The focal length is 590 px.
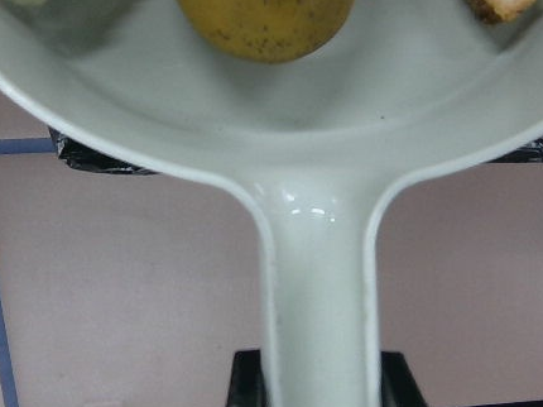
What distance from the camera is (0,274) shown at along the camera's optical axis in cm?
41.5

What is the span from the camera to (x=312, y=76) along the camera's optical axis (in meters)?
0.20

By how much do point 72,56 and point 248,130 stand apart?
61 mm

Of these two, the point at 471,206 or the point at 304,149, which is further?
the point at 471,206

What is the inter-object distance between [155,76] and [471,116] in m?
0.10

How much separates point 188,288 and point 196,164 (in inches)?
11.34

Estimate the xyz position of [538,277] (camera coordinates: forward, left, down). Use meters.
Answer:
(0.451, -0.205, 0.057)

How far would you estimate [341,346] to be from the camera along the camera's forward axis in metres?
0.14

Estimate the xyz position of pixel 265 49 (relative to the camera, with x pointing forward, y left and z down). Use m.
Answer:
(0.165, 0.002, -0.043)

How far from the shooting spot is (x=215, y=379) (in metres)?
0.45

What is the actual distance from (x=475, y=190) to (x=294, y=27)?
12.05 inches

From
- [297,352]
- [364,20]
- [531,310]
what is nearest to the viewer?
[297,352]

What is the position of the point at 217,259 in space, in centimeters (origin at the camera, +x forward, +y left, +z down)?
(42.6, 3.9, 4.0)

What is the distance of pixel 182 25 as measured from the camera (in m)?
0.20

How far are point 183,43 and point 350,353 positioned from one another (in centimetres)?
11.5

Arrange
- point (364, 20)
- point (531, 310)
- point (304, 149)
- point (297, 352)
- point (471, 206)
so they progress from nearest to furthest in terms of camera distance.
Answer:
point (297, 352) → point (304, 149) → point (364, 20) → point (471, 206) → point (531, 310)

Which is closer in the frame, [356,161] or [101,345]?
[356,161]

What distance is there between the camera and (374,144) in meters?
0.17

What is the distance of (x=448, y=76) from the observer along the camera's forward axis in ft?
0.64

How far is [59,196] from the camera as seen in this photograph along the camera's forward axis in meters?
0.40

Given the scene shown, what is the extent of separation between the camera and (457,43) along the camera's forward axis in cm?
19.7

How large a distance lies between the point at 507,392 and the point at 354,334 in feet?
1.30

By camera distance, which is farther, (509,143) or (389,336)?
(389,336)
